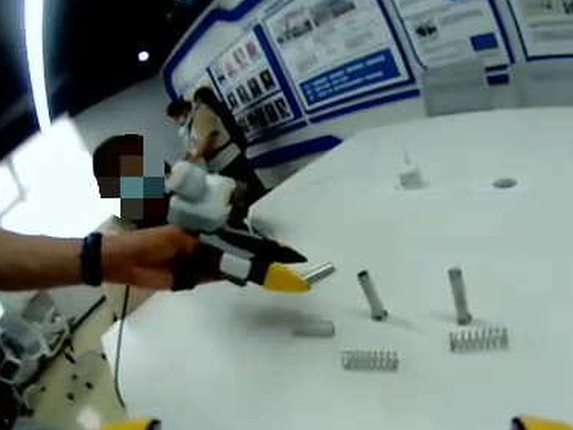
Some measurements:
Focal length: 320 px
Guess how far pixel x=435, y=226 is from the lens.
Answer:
406 millimeters
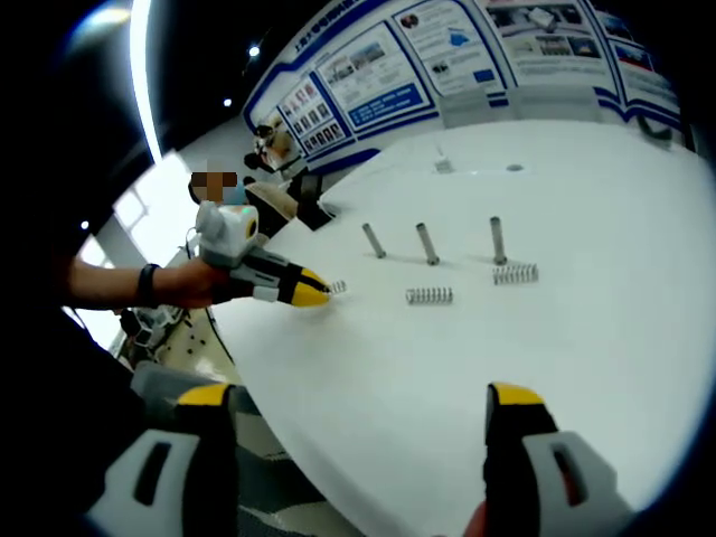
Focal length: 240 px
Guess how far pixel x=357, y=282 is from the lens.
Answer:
342 millimeters
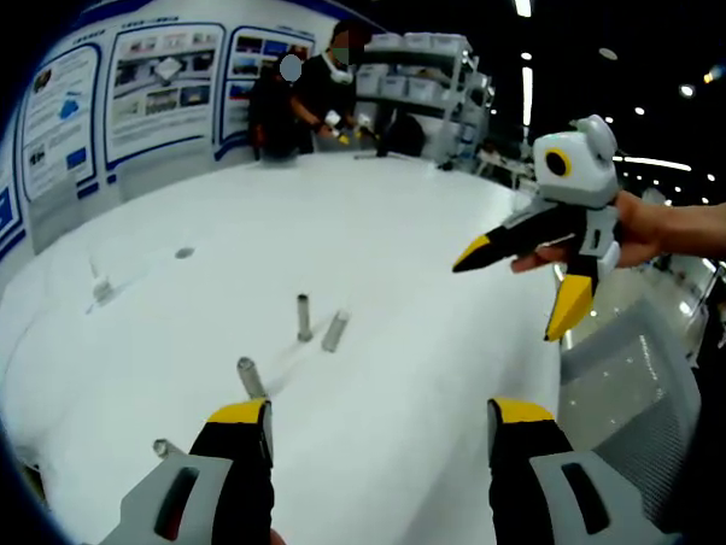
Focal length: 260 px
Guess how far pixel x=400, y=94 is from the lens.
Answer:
2066 millimeters
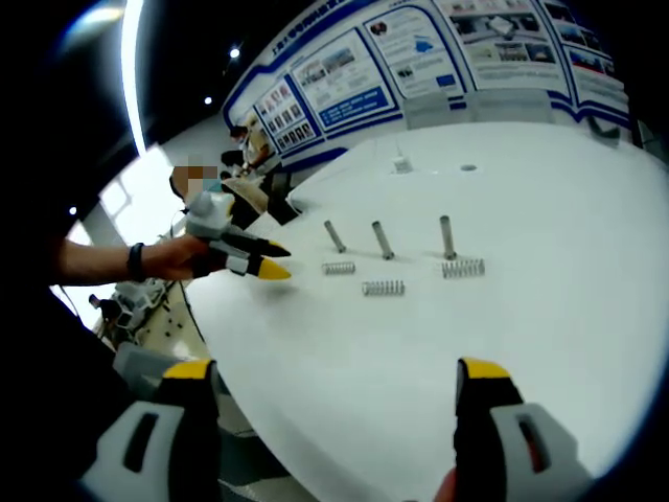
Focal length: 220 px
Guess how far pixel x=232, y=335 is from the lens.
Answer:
322 millimeters
